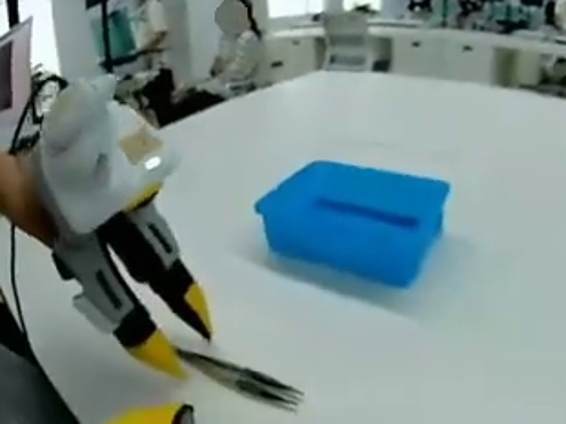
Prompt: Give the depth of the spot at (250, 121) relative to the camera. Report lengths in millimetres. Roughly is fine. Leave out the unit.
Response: 829

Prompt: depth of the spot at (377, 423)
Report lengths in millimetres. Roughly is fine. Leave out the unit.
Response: 215

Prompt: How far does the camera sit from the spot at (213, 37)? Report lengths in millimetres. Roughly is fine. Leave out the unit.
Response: 3959

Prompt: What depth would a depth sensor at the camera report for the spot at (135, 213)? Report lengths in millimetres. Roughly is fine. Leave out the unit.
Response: 264

